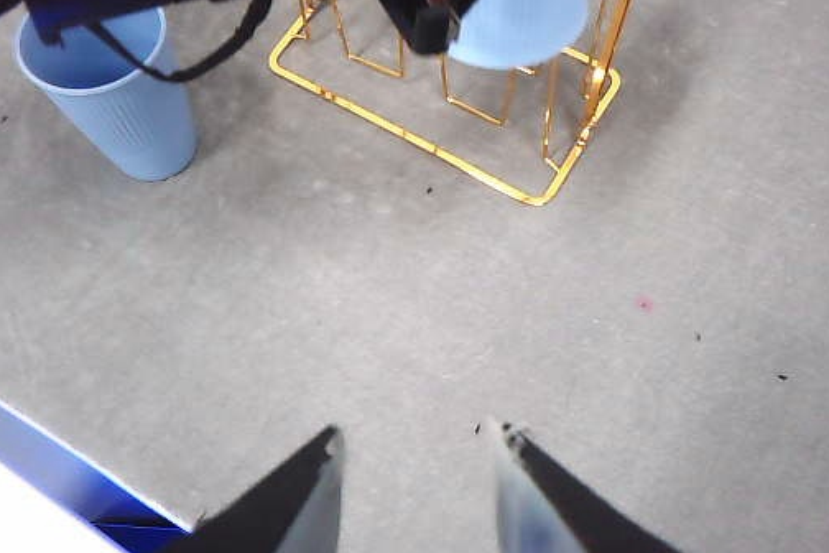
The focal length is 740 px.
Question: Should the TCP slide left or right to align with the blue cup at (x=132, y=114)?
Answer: left

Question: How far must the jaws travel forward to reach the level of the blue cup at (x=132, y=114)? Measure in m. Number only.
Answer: 0.329

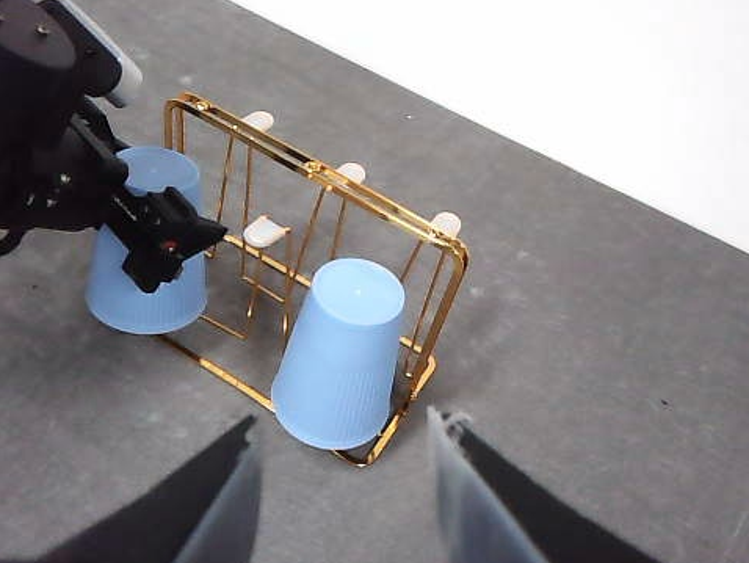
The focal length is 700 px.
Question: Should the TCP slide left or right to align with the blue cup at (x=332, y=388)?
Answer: left

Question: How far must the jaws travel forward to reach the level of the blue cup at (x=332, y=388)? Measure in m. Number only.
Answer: 0.271

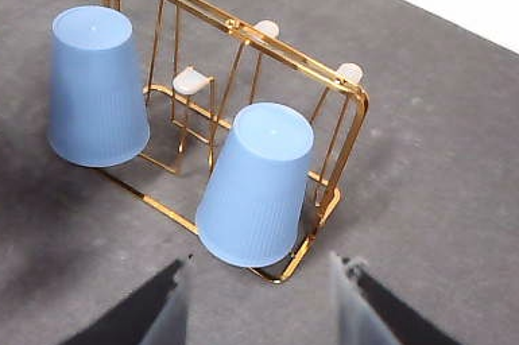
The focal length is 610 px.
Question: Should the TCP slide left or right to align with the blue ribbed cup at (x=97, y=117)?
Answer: left

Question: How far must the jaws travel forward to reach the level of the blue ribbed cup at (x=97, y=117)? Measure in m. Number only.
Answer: 0.315

